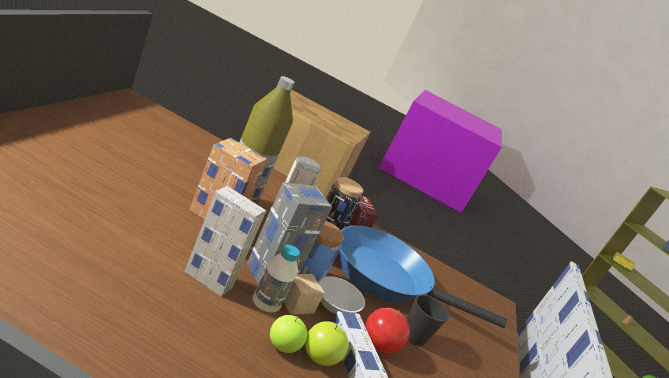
The additional distance from the camera to the jar at (343, 201), beyond the cup at (424, 322), is 0.7 ft.
A straight line from the cup at (424, 322) to the bottle at (277, 279) would be 1.0 ft long.
Judging by eye, the bottle at (277, 279) is 3.0 ft from the camera.
Of the point at (511, 311) and the cube at (304, 294), the camera is closer to the cube at (304, 294).
The camera sees the point at (222, 217) at a depth of 2.9 ft.
The camera depth at the point at (548, 311) is 4.2 ft.
